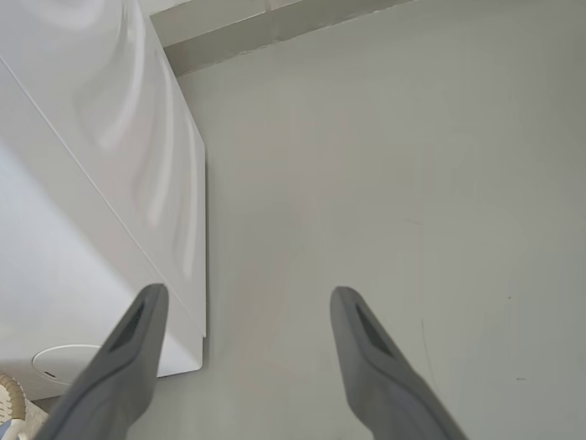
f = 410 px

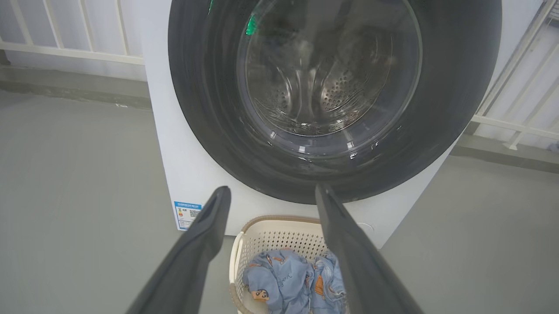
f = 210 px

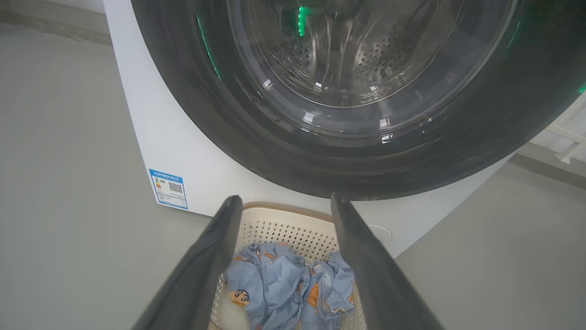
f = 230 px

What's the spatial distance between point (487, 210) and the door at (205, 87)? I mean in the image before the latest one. The actual distance between point (487, 210) and the door at (205, 87) is close to 112 cm.
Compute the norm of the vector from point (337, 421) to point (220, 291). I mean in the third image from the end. Point (337, 421) and point (220, 291) are 20 cm apart.
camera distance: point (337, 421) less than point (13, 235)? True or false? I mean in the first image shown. false
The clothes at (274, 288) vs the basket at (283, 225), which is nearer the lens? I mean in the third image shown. Comparing the clothes at (274, 288) and the basket at (283, 225), the smaller distance from the camera belongs to the clothes.
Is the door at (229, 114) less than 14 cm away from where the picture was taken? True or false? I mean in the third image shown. false
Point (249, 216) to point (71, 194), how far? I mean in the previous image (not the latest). Point (71, 194) lies at a distance from point (249, 216) of about 55 cm.
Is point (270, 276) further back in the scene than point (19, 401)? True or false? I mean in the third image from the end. true
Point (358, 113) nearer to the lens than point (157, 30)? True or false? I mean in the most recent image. false
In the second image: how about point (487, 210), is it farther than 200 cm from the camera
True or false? false
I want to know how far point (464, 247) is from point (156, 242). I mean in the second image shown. Measured in 3D, the distance from point (464, 247) to point (156, 242) is 92 cm.
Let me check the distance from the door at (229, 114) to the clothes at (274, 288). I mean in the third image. The direct distance between the door at (229, 114) and the clothes at (274, 288) works out to 29 cm.
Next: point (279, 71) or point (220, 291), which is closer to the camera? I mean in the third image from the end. Looking at point (279, 71) and point (220, 291), the camera sits closer to point (220, 291).
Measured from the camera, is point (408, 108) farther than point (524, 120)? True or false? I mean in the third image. true
